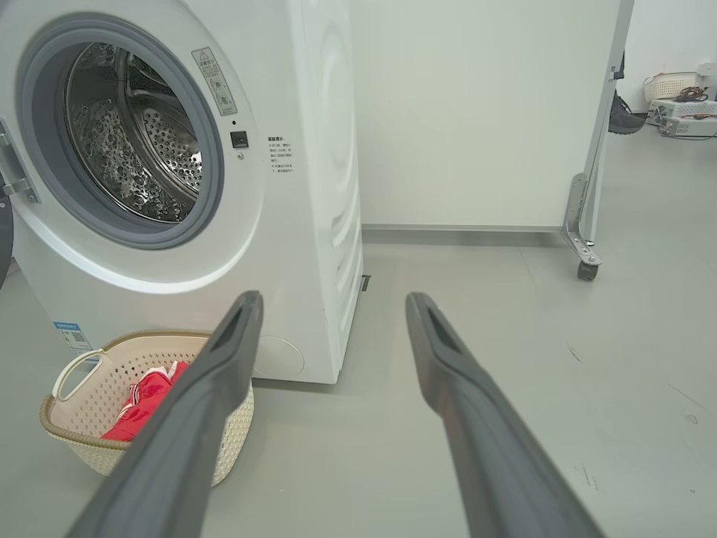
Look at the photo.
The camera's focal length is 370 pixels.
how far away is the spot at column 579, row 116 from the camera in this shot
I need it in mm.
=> around 1028 millimetres
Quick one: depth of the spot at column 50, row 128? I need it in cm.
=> around 55.0 centimetres
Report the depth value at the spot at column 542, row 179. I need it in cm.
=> around 111.3 centimetres
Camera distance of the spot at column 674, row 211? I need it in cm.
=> around 142.9 centimetres
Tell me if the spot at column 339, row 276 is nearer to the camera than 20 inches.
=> no
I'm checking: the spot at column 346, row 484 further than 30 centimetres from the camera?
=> yes
